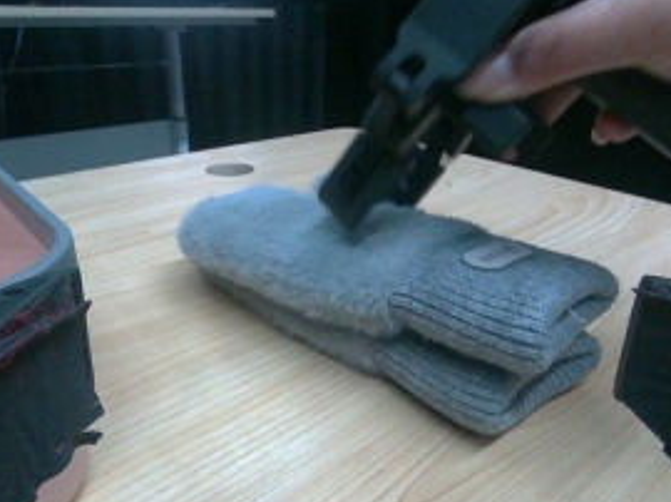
(1) Actual length of the grey cloth at (421,277), please. Report lengths in inches. Tell me briefly.
Solution: It comes to about 7.9 inches.
(2) Depth estimate for the grey cloth at (421,277), please. Report lengths in inches. Tell me briefly.
Solution: Roughly 8.4 inches.
